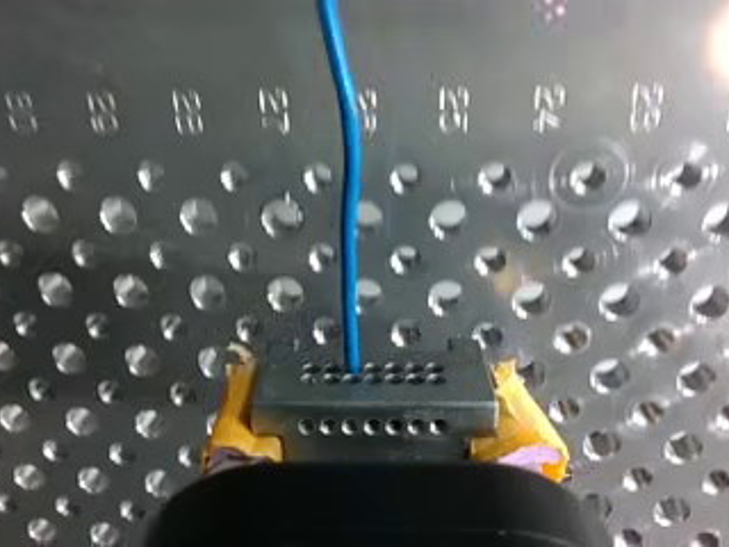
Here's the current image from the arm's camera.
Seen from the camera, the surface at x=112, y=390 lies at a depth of 7.3 inches.
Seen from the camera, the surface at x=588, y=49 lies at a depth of 5.7 inches.
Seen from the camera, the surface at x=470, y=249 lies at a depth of 6.3 inches.
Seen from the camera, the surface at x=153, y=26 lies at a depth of 5.9 inches.
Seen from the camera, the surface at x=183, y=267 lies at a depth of 6.7 inches.
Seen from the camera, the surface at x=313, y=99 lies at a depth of 6.0 inches.
